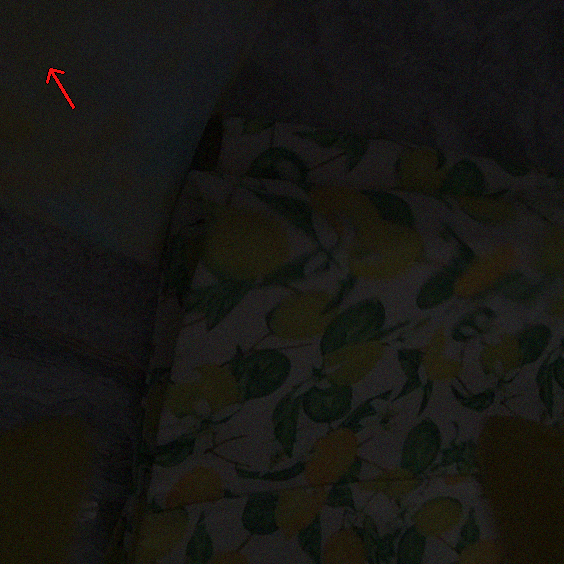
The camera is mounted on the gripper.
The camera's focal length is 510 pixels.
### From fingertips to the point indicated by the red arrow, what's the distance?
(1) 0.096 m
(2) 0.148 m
1

